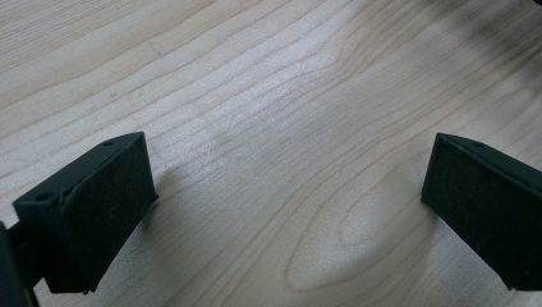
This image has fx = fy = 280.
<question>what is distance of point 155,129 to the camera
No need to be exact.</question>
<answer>4 inches</answer>
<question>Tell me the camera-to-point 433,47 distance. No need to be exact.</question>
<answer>5 inches</answer>
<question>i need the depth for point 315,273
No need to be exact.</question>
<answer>3 inches</answer>
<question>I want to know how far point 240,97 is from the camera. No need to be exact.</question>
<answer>4 inches</answer>
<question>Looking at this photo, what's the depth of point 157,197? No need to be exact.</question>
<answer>4 inches</answer>
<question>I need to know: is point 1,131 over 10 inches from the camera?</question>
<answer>No</answer>
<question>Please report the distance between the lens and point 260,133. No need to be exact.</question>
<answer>4 inches</answer>
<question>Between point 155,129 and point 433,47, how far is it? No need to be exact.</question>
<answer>5 inches</answer>
